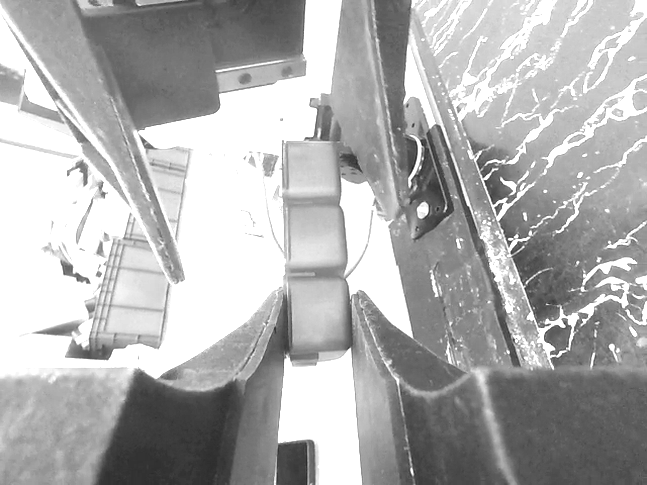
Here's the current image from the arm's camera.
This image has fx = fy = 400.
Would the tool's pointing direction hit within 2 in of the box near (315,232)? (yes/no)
Yes.
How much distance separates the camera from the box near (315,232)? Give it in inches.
The box near (315,232) sits about 5.6 in away.
